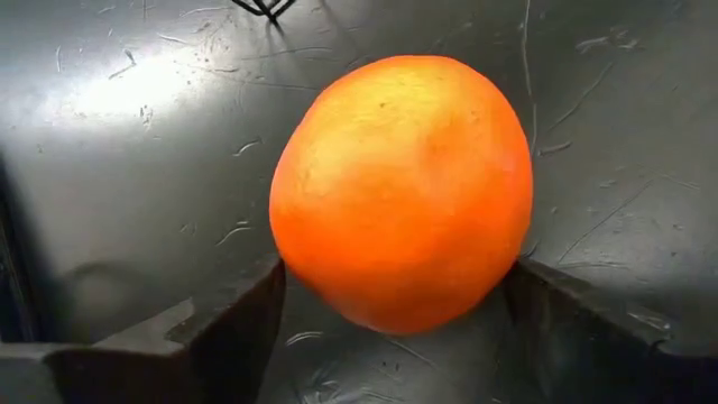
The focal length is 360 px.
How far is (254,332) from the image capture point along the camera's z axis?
8.3 cm

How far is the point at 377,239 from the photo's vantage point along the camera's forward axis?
0.09 m

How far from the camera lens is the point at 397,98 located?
0.292ft

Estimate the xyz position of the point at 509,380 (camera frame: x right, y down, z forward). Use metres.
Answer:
(0.049, 0.058, 0.120)

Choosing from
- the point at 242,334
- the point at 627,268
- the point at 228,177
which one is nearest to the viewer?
the point at 242,334

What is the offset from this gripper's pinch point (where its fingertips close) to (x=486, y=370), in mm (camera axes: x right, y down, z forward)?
(32, 37, 13)

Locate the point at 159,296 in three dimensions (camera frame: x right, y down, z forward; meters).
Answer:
(-0.097, 0.044, 0.173)

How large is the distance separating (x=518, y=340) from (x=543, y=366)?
3.7cm

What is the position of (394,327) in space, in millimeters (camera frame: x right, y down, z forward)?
(8, 32, 95)

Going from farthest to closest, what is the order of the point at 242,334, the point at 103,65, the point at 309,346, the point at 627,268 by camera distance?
the point at 103,65
the point at 309,346
the point at 627,268
the point at 242,334

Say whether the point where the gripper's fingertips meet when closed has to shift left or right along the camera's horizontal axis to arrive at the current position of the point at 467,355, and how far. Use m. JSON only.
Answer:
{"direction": "right", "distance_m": 0.026}

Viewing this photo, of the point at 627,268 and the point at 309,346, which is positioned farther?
the point at 309,346

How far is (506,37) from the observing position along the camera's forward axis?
0.455 ft

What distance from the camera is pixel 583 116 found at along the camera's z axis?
12.5cm

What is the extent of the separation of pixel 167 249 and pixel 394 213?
13.9cm

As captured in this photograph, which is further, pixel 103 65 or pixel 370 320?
pixel 103 65

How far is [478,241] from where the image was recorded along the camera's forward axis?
8.6 cm

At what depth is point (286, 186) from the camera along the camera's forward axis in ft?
0.31

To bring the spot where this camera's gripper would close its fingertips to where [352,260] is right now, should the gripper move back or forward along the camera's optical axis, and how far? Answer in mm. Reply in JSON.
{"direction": "back", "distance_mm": 23}

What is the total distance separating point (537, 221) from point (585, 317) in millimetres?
58

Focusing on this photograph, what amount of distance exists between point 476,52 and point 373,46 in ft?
0.14

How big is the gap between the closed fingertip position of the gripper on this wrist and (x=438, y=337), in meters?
0.04

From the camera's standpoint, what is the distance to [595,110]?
4.90 inches

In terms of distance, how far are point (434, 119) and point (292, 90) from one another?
0.332 ft

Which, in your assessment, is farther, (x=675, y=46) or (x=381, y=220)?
(x=675, y=46)

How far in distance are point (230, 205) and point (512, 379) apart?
134 mm

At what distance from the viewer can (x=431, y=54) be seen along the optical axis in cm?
14.8
